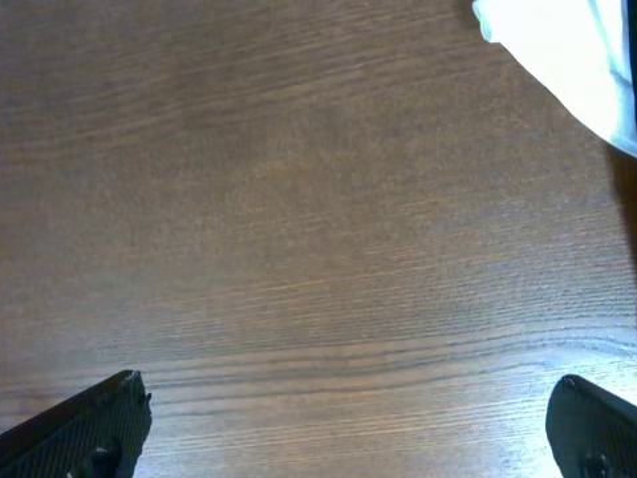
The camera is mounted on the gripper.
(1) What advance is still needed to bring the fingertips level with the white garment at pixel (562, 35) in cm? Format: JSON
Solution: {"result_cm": 18}
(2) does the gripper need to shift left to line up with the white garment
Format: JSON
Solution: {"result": false}
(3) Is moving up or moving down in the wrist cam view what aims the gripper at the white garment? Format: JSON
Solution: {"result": "up"}
